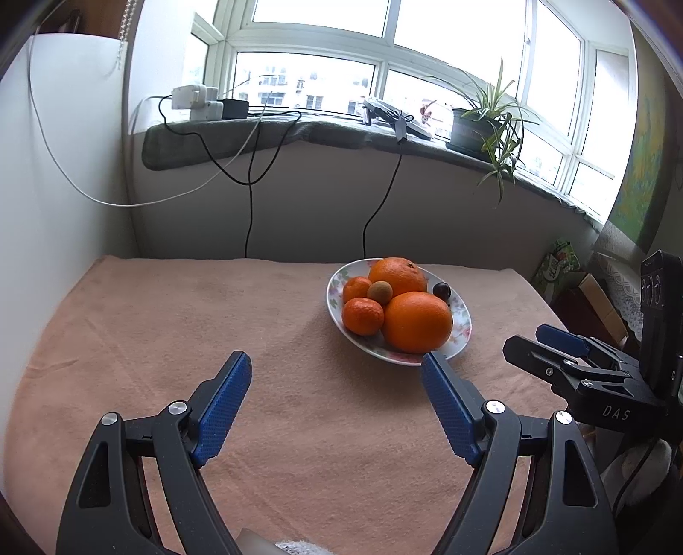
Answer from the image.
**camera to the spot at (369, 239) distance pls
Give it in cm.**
55.0

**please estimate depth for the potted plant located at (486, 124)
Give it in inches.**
17.0

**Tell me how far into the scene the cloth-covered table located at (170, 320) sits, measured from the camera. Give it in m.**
0.261

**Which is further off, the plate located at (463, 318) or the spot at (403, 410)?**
plate located at (463, 318)

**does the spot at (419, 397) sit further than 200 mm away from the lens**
yep

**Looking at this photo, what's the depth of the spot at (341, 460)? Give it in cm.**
17.7

